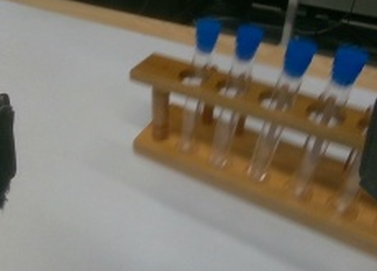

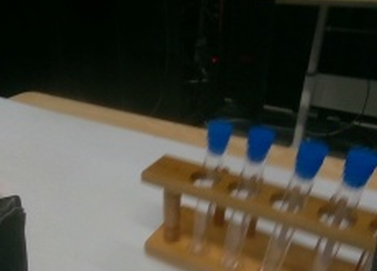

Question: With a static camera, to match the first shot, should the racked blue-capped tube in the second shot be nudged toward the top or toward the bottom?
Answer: toward the top

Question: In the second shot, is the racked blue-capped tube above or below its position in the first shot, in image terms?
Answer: below

